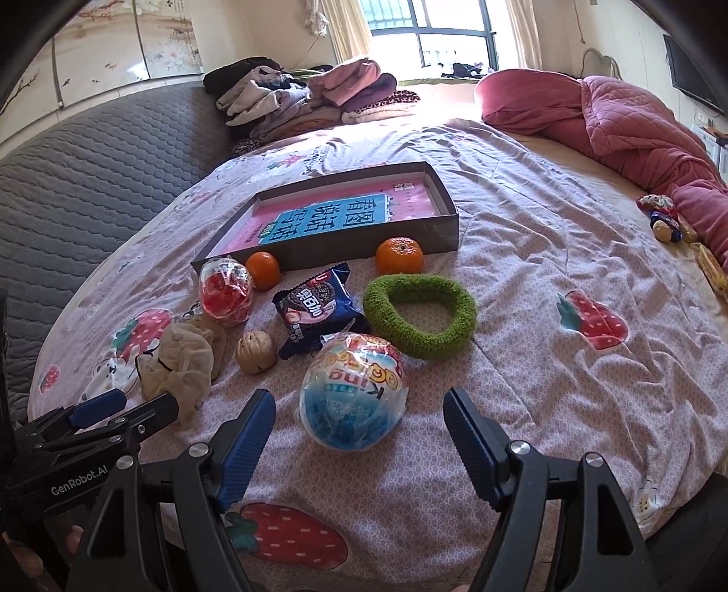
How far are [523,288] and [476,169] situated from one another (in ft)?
1.037

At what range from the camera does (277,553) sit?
109 mm

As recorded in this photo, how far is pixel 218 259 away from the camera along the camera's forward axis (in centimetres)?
23.2

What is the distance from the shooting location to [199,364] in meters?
0.171

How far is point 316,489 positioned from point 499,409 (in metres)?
0.110

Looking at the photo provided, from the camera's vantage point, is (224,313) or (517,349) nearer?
(517,349)

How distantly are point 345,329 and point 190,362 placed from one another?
0.377ft

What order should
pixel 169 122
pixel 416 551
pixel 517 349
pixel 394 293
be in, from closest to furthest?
pixel 416 551, pixel 517 349, pixel 394 293, pixel 169 122

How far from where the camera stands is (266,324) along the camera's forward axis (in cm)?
22.9

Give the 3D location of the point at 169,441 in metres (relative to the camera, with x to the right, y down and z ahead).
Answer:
(-0.148, 0.095, 0.164)

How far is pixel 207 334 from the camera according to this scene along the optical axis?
19.5 cm

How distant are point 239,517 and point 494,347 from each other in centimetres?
19.3

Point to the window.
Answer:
(432, 41)

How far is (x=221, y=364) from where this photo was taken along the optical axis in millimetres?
213

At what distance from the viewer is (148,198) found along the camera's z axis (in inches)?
28.33

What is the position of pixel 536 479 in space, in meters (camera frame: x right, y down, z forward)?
(0.048, 0.044, 0.056)

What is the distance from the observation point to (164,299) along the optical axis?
1.019 feet

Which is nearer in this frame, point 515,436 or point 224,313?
point 515,436
